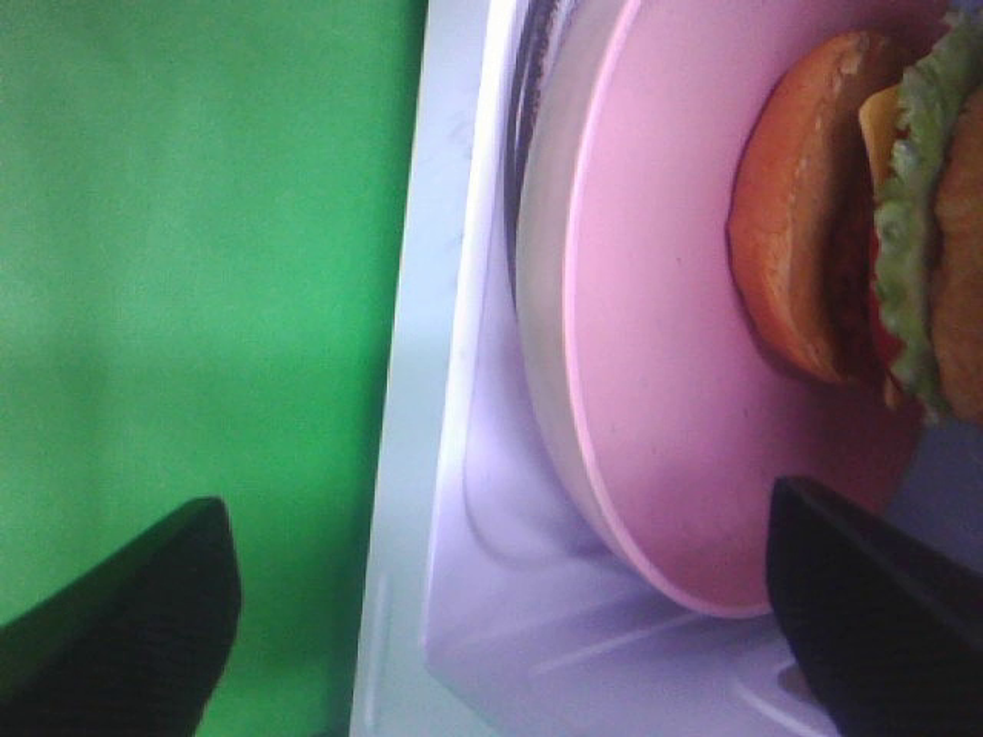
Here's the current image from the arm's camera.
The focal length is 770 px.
Operator: How far is the burger at (854,223) from the tool's pointing line, up or down, in the wrist camera image? Give it in centimeters.
Robot: Up by 2.5 centimeters.
Operator: Fingertips: closer than 6.5 centimeters to the pink plate at (670,423)? Write 1 for yes and 0 for no.
Robot: 0
Operator: What's the horizontal offset of the burger at (854,223) from the tool tip in this view? Give it in centimeters.
Robot: Right by 10.4 centimeters.
